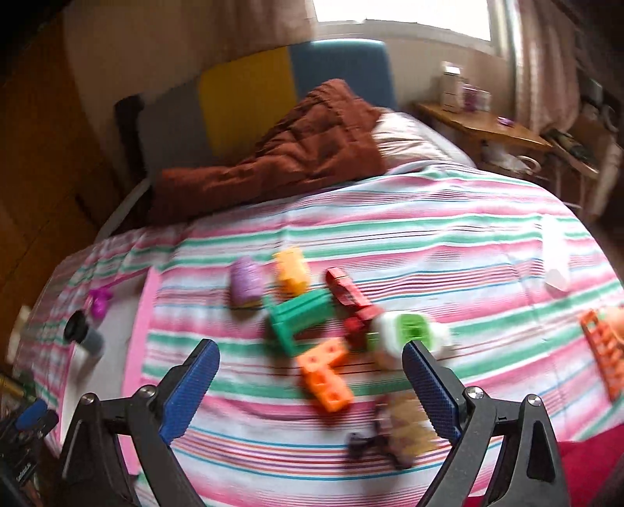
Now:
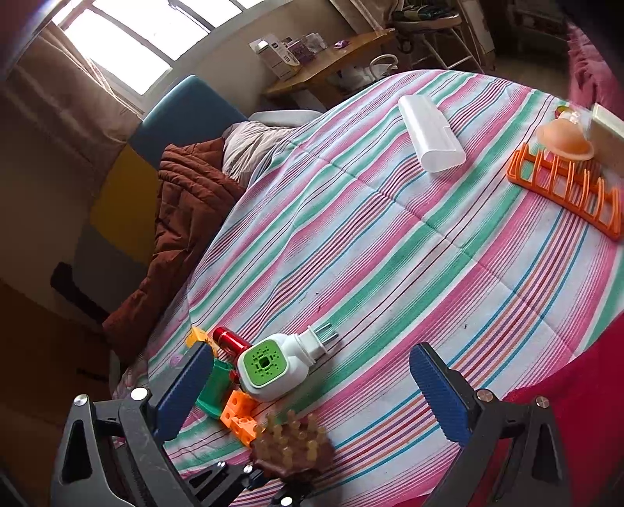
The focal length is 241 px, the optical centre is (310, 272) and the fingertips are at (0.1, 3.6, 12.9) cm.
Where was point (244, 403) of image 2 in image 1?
[341, 357]
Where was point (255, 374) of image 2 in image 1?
[401, 339]
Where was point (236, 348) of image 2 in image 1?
[363, 300]
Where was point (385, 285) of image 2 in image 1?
[497, 331]
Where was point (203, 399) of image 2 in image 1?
[287, 326]
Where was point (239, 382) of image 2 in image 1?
[354, 334]
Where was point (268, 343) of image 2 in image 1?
[419, 318]
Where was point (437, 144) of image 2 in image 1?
[561, 268]
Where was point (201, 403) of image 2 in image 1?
[283, 329]
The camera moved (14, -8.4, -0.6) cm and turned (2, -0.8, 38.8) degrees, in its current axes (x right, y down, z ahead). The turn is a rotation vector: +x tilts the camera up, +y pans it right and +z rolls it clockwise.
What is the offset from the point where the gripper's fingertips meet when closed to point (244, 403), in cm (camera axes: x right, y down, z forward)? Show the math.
In image 1: (341, 357)
Lens distortion: too large to triangulate
Estimated depth ≈ 21.1 cm
Right of the camera ≈ -6.7 cm
Down from the camera ≈ 13.3 cm
From the fingertips = (right, down, depth) - fingertips = (-6.7, 13.3, 21.1) - (0.1, 3.6, 12.9) = (-6.8, 9.7, 8.2) cm
Between the fingers? no
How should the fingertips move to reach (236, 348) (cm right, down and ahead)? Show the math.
In image 1: (363, 300)
Lens distortion: small
With the camera's turn undone = (363, 300) rotated by (-2, 0.8, -38.8) degrees = (375, 267)
Parallax in x = 375 - 236 = 139 px
Pixels from centre = 375 - 310 = 65 px
Depth = (focal length × move right - pixels from centre × move ahead) / parallax = (241 × 14 - 65 × (-0.6)) / 139 = (3374 - (-39)) / 139 = 3413 / 139 = 24.6 cm
Right of the camera ≈ -8.1 cm
Down from the camera ≈ 8.3 cm
From the fingertips = (right, down, depth) - fingertips = (-8.1, 8.3, 24.6) - (0.1, 3.6, 12.9) = (-8.2, 4.7, 11.7) cm
Between the fingers? no
